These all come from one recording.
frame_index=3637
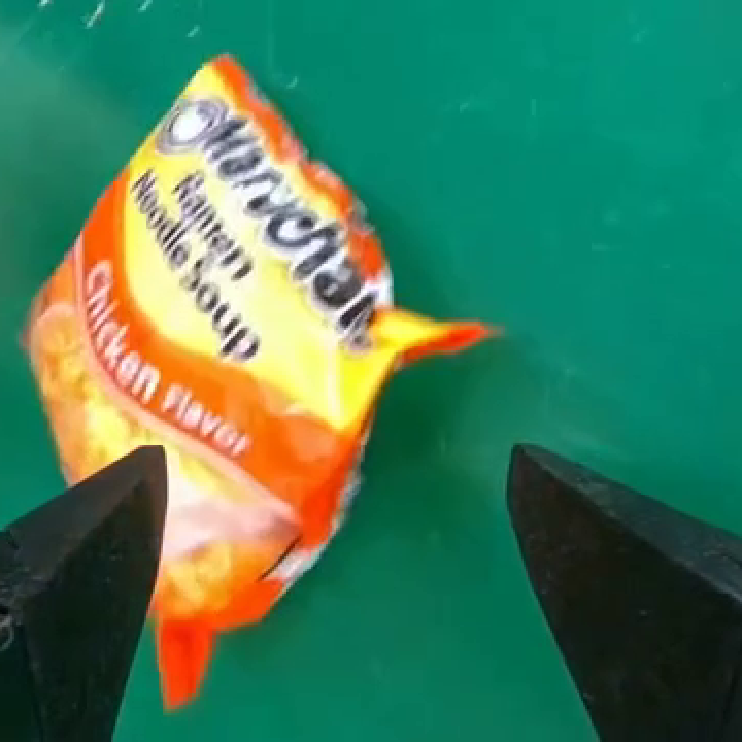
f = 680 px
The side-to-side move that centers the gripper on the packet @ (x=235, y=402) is 0.9 in to the left.
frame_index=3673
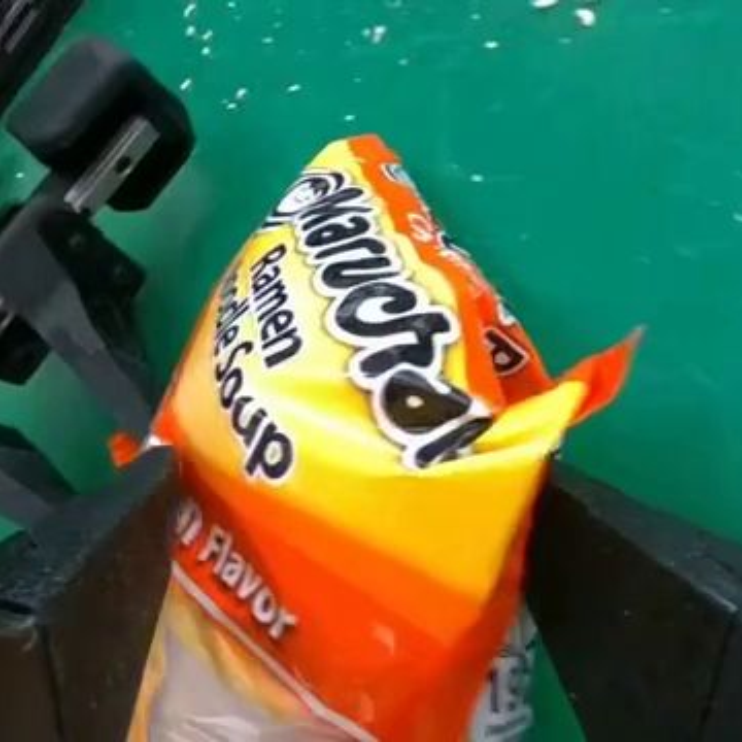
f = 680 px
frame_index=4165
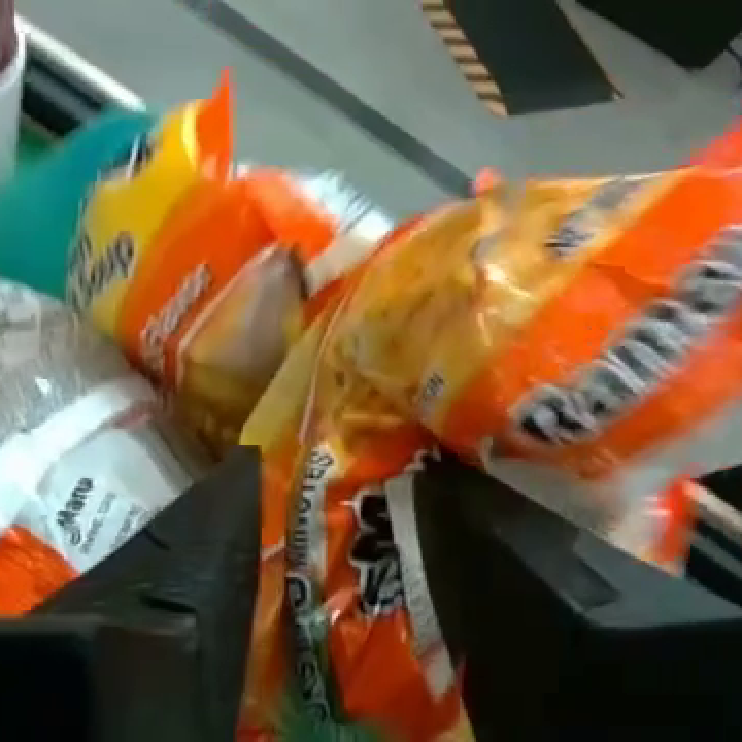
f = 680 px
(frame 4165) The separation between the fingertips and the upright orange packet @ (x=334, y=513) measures 0.6 in.
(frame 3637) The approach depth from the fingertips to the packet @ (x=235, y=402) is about 1.3 in.
